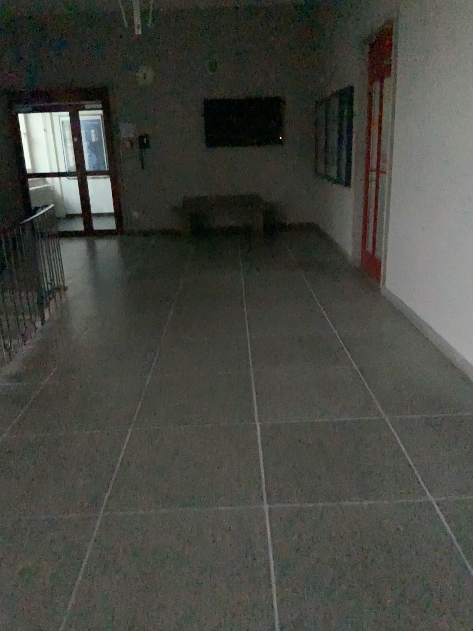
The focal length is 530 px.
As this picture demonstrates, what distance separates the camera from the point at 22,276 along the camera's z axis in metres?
4.16

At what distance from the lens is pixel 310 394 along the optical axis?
10.2ft

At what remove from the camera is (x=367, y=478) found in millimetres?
2332

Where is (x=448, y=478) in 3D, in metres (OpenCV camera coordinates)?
(0.94, 0.75, 2.31)

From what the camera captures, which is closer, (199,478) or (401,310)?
(199,478)

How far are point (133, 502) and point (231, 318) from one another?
2.41 metres

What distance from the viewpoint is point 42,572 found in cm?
189

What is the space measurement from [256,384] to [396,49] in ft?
10.5

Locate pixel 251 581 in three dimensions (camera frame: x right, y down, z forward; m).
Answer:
(0.05, 0.94, 1.81)

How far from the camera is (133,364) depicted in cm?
366

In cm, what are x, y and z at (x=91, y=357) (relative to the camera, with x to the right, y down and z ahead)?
(-105, 36, 382)

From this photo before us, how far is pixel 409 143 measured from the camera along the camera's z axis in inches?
166

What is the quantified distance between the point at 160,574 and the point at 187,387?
1.50 meters

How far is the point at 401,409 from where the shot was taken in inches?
114

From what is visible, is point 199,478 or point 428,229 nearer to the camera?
point 199,478

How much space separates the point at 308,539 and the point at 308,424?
86cm

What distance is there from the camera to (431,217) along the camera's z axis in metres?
3.81

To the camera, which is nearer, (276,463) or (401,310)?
(276,463)

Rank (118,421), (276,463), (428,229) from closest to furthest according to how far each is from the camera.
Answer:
(276,463)
(118,421)
(428,229)

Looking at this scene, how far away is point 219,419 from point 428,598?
4.66 ft

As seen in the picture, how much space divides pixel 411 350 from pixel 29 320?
115 inches

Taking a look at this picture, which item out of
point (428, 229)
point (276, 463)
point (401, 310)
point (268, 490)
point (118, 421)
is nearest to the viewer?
point (268, 490)

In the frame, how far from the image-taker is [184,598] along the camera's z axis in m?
1.76
